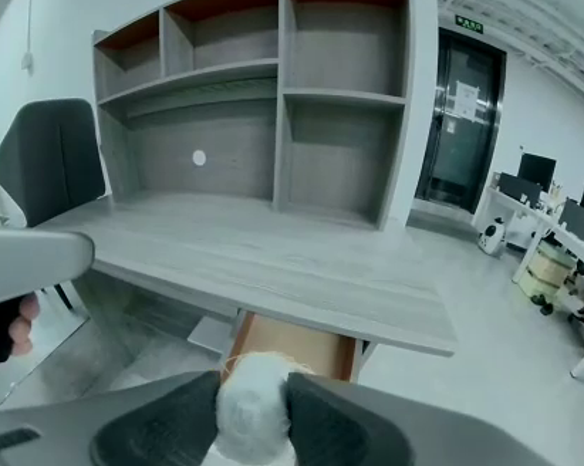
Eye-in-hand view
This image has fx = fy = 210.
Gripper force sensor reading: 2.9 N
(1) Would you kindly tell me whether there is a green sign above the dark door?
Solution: Yes, there is a green sign above the dark door.
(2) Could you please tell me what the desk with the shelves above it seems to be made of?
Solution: Wood or wood-look board
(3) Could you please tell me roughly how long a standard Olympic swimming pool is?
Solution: 50 metres
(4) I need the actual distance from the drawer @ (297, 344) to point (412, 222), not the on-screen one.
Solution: 290.7 cm
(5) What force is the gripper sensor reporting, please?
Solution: 2.9 N
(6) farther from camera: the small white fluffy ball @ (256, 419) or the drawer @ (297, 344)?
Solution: the drawer
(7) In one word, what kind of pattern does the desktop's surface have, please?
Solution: Woodgrain
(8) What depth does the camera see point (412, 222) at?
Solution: 274.5 cm
